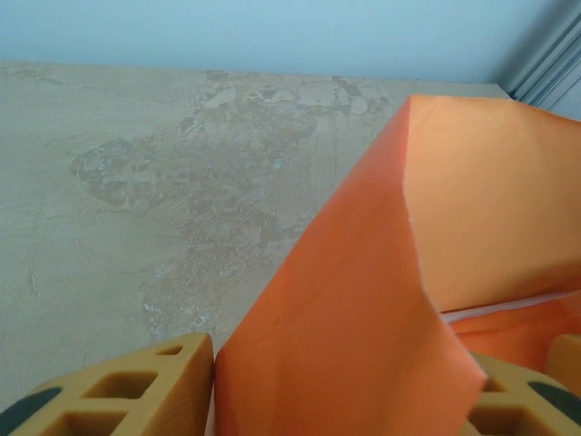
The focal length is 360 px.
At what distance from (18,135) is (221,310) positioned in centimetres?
22.3

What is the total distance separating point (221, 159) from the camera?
33.2 cm

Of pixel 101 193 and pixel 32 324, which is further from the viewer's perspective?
pixel 101 193

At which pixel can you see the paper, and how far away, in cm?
(363, 272), 6.3 cm

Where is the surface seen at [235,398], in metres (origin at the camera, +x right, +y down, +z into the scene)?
(-0.011, 0.040, 0.077)

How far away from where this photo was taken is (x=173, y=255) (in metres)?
0.261

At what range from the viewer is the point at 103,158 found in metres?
0.297

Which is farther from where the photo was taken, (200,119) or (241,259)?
(200,119)

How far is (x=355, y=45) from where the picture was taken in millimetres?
520

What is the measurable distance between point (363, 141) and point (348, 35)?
193mm

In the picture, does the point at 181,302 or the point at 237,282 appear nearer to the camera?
the point at 181,302

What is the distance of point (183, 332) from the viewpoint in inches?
9.05

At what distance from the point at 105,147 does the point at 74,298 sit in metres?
0.139

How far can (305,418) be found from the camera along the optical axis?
6.2cm

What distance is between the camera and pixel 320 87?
45.7cm

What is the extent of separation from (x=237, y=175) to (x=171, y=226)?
0.081 meters

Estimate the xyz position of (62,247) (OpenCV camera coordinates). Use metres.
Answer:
(-0.155, 0.022, 0.242)

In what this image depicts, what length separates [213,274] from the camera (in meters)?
0.260
